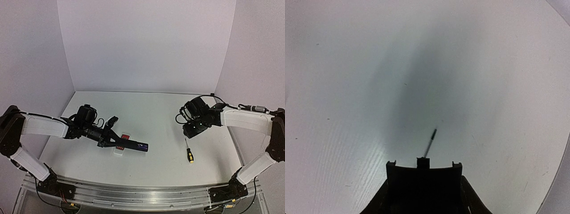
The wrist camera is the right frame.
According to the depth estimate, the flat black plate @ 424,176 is 7 centimetres from the camera.
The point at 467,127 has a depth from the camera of 21 centimetres.
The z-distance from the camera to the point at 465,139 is 20 centimetres.
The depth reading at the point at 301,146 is 17 centimetres.
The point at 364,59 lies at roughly 19 centimetres from the camera.
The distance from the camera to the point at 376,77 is 19 centimetres.
